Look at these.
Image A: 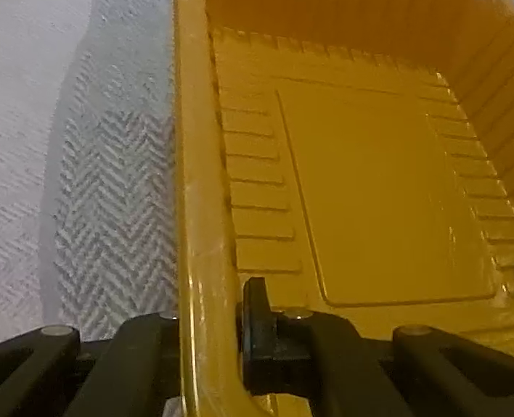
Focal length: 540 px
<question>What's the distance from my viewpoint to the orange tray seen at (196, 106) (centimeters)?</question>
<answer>16.0</answer>
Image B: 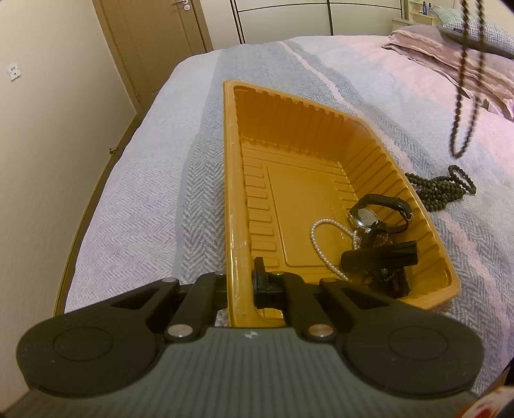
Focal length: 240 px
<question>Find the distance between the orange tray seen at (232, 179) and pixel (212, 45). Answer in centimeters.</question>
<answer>219.2</answer>
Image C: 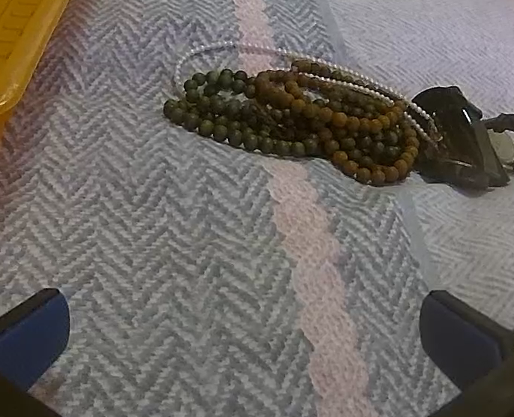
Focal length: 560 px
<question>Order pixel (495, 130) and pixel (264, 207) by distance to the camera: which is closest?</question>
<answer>pixel (264, 207)</answer>
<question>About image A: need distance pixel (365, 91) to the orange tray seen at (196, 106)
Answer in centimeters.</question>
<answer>15.6</answer>
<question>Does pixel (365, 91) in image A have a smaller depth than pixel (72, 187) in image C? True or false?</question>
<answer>False.</answer>
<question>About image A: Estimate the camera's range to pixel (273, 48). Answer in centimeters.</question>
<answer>29.1</answer>
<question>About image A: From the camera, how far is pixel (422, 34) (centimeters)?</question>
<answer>30.5</answer>
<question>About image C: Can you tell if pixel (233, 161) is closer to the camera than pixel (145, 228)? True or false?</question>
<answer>False.</answer>
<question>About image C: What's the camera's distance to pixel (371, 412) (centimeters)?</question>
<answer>19.0</answer>
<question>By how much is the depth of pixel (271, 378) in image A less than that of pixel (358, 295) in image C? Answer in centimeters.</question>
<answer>12.2</answer>
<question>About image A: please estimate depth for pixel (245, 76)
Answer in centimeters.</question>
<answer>27.1</answer>
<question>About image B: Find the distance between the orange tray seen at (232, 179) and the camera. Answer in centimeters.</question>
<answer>16.2</answer>
